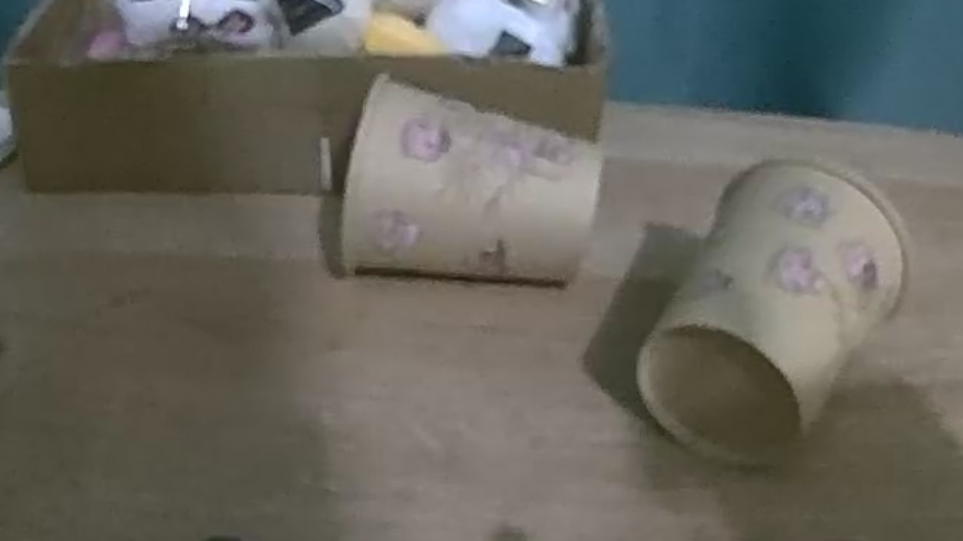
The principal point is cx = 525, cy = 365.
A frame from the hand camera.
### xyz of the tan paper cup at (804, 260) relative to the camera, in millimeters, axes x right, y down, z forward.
(80, -22, 250)

